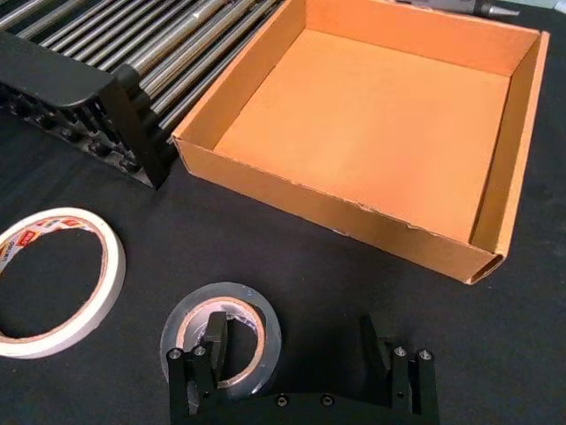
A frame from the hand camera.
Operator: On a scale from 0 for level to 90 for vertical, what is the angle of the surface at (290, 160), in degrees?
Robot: 1 deg
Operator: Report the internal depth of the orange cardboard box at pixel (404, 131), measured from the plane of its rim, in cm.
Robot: 4 cm
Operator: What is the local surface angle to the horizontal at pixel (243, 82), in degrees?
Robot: 89 deg
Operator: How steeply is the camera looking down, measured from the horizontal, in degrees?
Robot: 58 deg
